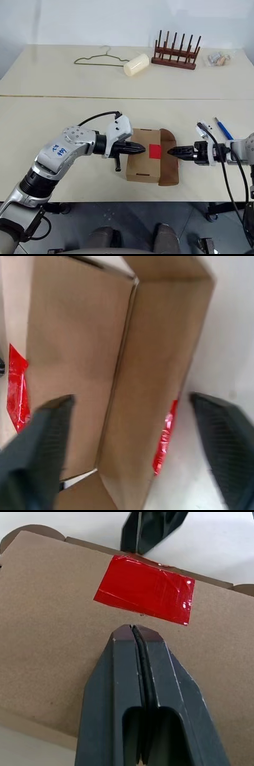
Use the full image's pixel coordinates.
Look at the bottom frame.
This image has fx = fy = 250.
Need depth of the red tape seen at <145, 589> from the camera.
(A) 19 cm (B) 12 cm
Answer:
B
What is the longest dimension of the red tape seen at <145, 589>?
(A) 2 cm (B) 3 cm (C) 1 cm (D) 4 cm
Answer:
D
